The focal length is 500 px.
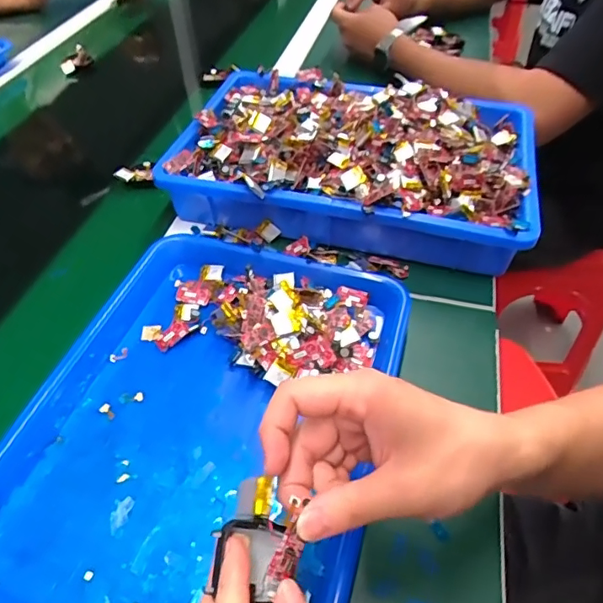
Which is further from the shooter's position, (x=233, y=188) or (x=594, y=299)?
(x=594, y=299)

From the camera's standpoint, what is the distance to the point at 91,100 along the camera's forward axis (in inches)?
56.73

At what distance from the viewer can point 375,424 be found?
9.82 inches

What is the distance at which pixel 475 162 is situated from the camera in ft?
1.569

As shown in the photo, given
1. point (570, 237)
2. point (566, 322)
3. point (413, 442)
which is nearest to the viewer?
point (413, 442)

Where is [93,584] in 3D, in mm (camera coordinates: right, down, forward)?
(-126, 171, 305)

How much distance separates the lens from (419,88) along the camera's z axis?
0.575 metres

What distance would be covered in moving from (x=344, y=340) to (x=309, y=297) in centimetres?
5.1

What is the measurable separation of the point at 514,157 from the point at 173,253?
0.358 meters

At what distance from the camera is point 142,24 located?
97.3 centimetres

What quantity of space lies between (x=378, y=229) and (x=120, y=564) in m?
0.336

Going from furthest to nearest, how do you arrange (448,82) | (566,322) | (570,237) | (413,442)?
1. (566,322)
2. (570,237)
3. (448,82)
4. (413,442)

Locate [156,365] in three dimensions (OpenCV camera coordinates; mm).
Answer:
(-120, 53, 417)

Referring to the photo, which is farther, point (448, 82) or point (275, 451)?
point (448, 82)

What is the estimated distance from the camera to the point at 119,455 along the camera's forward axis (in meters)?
0.362

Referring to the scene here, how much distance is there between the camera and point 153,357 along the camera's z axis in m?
0.422

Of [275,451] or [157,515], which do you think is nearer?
[275,451]

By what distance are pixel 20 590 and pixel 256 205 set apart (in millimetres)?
348

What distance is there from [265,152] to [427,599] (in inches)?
15.70

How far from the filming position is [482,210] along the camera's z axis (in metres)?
0.462

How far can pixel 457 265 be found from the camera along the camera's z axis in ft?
1.580

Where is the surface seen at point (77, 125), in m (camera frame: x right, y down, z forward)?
(-0.673, -0.527, 1.509)

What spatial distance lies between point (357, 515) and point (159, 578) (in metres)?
0.147
